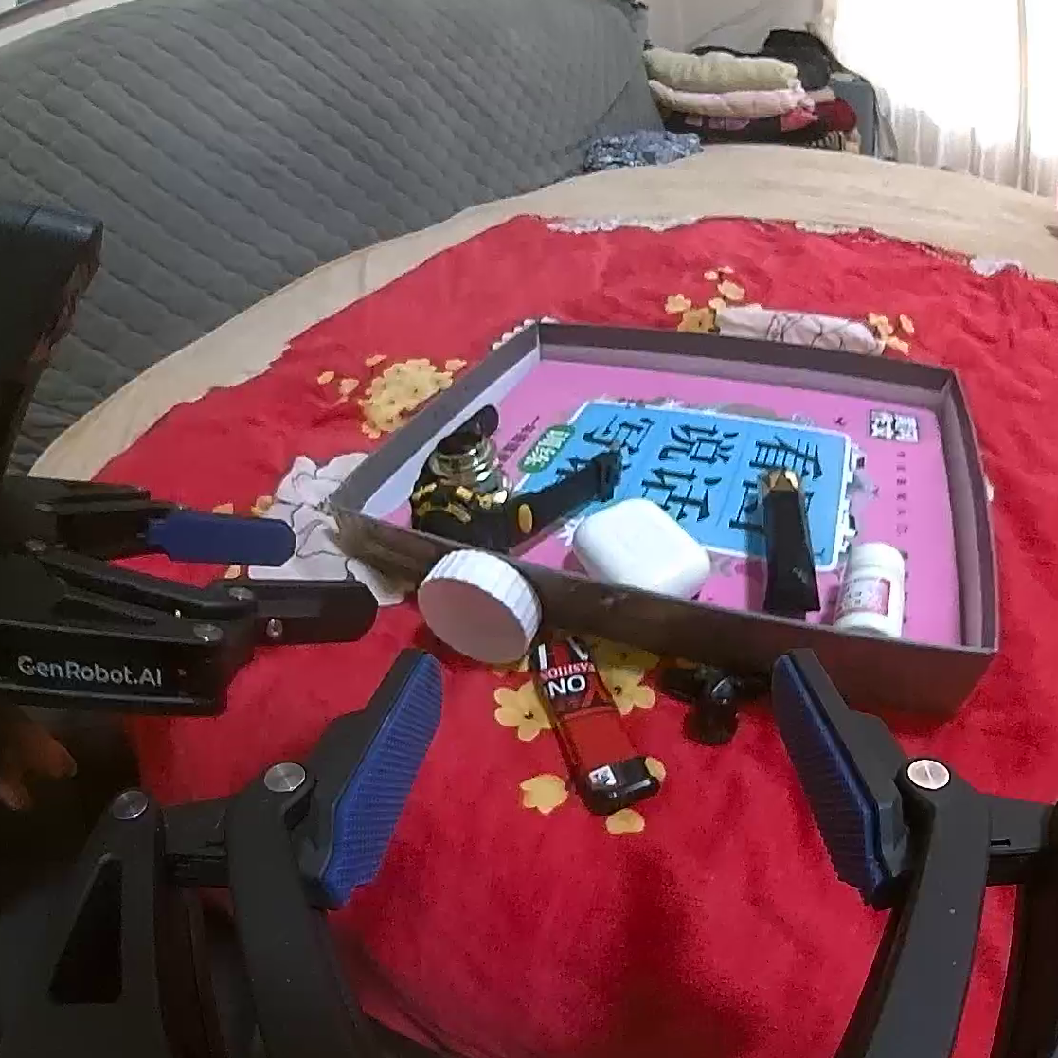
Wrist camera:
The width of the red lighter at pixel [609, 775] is 1.0in.
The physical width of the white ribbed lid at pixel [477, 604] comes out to 1.9in.
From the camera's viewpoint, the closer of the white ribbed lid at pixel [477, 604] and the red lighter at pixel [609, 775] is the red lighter.
